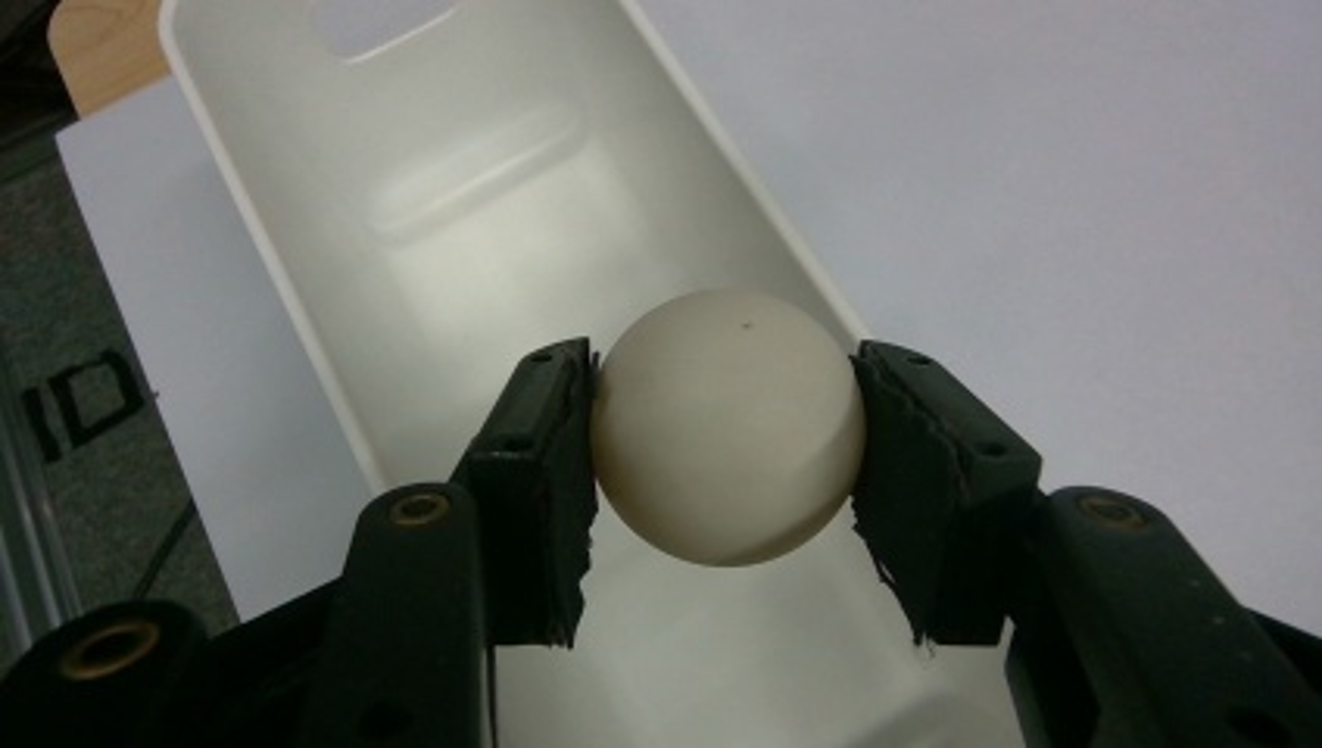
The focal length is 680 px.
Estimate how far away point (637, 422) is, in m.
0.088
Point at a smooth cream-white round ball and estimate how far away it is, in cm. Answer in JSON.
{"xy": [728, 462], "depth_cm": 8.4}
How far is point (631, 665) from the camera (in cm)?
20.2
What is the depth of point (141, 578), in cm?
91.8
